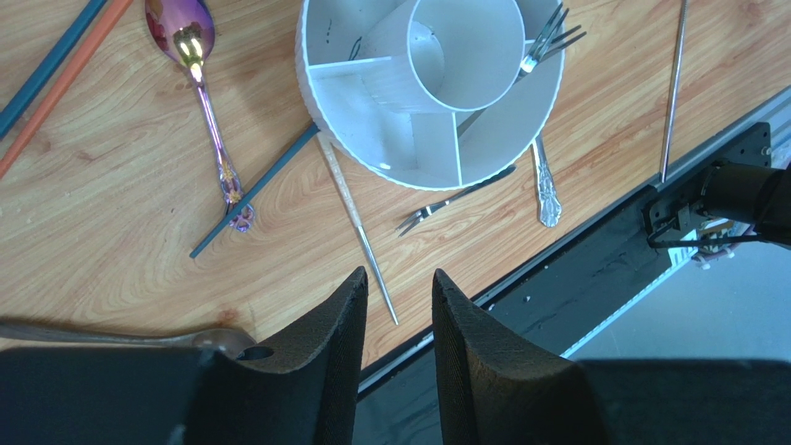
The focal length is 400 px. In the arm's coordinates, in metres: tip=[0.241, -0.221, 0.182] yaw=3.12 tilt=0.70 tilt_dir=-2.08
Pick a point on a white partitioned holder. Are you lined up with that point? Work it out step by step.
White partitioned holder: at (393, 130)
Going straight down, the gripper lands at: (316, 193)
Gap right in the image ~ 0.052 m
Gap up in the image ~ 0.047 m
Image right, in the arm's axes = (cos(yaw), sin(yaw)) = (cos(3.12), sin(3.12)) = (-1.000, 0.022)
Image up, in the arm's axes = (-sin(yaw), cos(yaw)) = (-0.022, -1.000)
Move = gap right * image right + gap up * image up = 0.052 * (-1.000, 0.022) + 0.047 * (-0.022, -1.000) = (-0.053, -0.046) m
Goal = tip + move = (0.241, -0.221) + (-0.053, -0.046) = (0.188, -0.267) m
Distance to move = sqrt((-0.053)**2 + (-0.046)**2) = 0.070 m
Lined up (within 0.02 m)? 0.070 >= 0.02, so no
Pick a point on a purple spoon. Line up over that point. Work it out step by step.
Purple spoon: at (180, 20)
Going straight down, the gripper lands at: (316, 193)
Gap right in the image ~ -0.079 m
Gap up in the image ~ 0.111 m
Image right, in the arm's axes = (cos(yaw), sin(yaw)) = (cos(3.12), sin(3.12)) = (-1.000, 0.022)
Image up, in the arm's axes = (-sin(yaw), cos(yaw)) = (-0.022, -1.000)
Move = gap right * image right + gap up * image up = -0.079 * (-1.000, 0.022) + 0.111 * (-0.022, -1.000) = (0.077, -0.113) m
Goal = tip + move = (0.241, -0.221) + (0.077, -0.113) = (0.318, -0.334) m
Distance to move = sqrt(0.077**2 + (-0.113)**2) = 0.137 m
Lined up before moving (within 0.02 m)? 0.137 >= 0.02, so no
